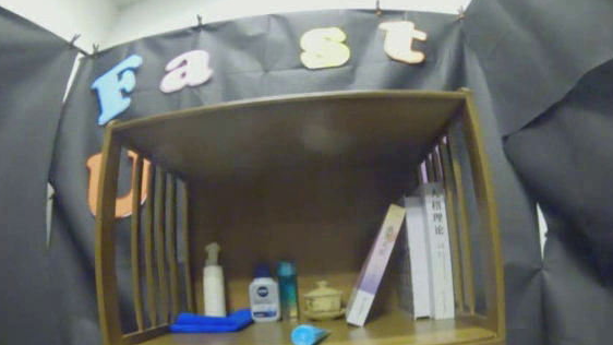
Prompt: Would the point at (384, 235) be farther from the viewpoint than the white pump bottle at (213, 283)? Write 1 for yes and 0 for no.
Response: 0

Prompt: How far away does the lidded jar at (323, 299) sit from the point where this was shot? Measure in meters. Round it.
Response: It's 0.69 m away.

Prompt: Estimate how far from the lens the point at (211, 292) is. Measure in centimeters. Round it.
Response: About 74 cm from the camera.

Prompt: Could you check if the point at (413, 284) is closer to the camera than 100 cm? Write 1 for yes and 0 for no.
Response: 1

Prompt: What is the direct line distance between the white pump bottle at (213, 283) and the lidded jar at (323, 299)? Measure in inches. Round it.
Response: Around 10 in, point to point.

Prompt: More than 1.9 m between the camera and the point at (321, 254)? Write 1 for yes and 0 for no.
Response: 0

